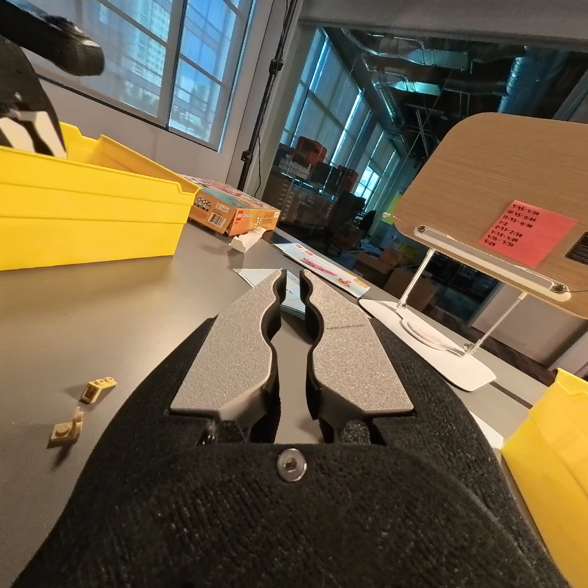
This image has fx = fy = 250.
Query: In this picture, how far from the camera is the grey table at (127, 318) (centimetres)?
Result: 21.7 centimetres
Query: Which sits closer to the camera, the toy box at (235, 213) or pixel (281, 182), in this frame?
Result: the toy box at (235, 213)
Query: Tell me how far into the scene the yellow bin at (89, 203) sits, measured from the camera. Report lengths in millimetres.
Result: 223 millimetres
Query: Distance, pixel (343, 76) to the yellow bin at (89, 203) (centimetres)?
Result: 571.6 centimetres
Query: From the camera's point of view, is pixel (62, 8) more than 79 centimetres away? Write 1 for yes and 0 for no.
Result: 1
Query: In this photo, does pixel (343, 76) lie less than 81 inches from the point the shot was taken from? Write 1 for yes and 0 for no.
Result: 0
